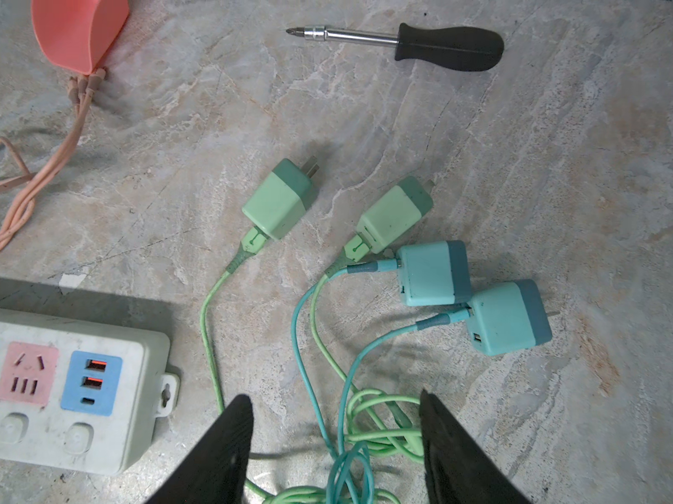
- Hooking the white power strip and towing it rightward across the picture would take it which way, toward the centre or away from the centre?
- Toward the centre.
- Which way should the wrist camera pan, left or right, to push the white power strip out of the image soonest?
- Right.
